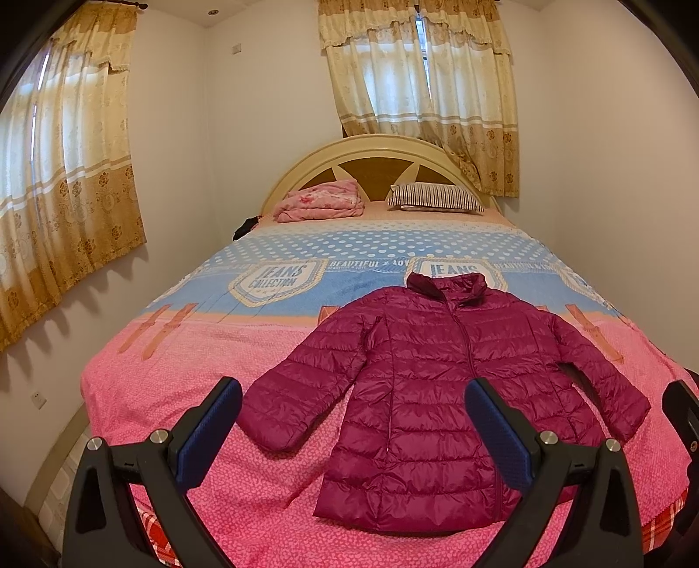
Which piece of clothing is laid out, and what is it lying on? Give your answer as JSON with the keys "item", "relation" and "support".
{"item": "jacket", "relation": "on", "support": "bed"}
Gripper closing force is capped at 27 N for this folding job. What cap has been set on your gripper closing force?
Your closing force is capped at 27 N.
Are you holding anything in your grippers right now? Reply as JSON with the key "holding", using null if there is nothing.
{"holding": null}
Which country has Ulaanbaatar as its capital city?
Ulaanbaatar is the capital of Mongolia.
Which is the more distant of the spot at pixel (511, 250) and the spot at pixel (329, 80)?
the spot at pixel (329, 80)
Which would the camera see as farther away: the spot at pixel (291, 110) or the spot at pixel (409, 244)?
the spot at pixel (291, 110)
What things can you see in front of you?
I can see a bed with a headboard, a jacket, a striped pillow, folded bedding, patterned curtains and my grippers.
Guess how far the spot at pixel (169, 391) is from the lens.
0.43 m
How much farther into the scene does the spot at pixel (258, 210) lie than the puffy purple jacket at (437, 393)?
1.73 m
